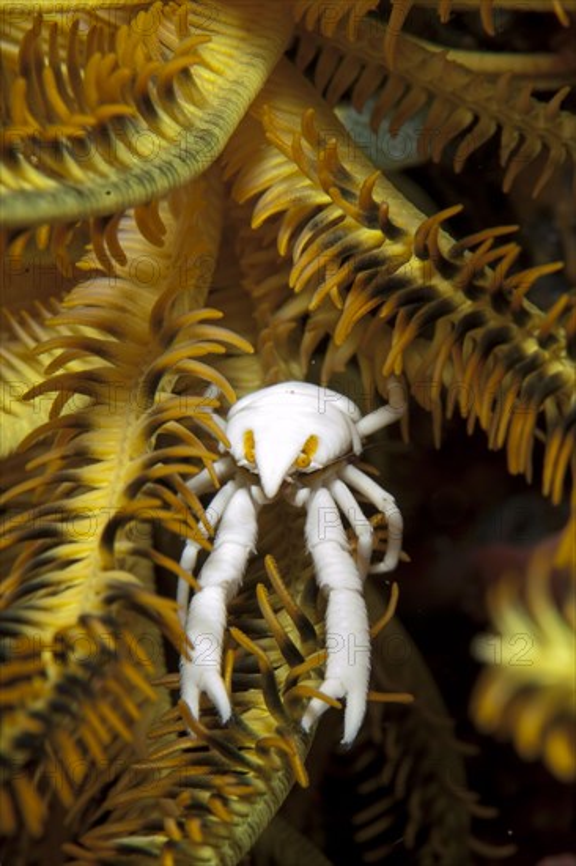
Determine whether the surface at column 71, row 103 is located at a distance greater than 0.2 metres from the camera.
No
Depth to the white squat lobster, please. In m, please. Tell me briefly.
Somewhere near 0.099 metres.
is the surface at column 59, row 625 closer than 0.2 metres to the camera
Yes
Give the depth of the surface at column 90, row 618 relative to the camera. In m, please. Tell me briefly.
Its depth is about 0.080 metres.
What depth does the camera see the surface at column 235, row 666 at? In m, please. Tell me briefly.
It's roughly 0.090 metres from the lens.
Find the real distance, not the image one, between the surface at column 59, row 625 and the white squat lobster seen at column 317, row 482. In m, please. Tell me briefly.
About 0.025 metres apart.
Distance between the surface at column 71, row 103 and the surface at column 235, row 666 please
In m, please. Tell me briefly.
roughly 0.036 metres
